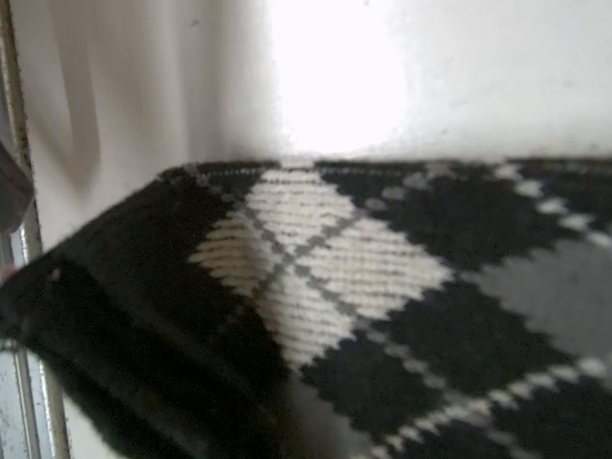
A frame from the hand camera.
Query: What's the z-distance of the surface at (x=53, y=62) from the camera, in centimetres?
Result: I'd estimate 12.3 cm.
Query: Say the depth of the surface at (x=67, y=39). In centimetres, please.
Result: The surface at (x=67, y=39) sits about 11.9 cm away.
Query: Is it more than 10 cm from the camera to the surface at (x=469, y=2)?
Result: no
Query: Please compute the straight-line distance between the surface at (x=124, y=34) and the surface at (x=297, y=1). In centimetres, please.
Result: Just about 4.9 cm.
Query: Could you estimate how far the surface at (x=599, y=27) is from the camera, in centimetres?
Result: It's 6.7 cm away.
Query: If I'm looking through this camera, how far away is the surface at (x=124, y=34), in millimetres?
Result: Somewhere near 108 mm.
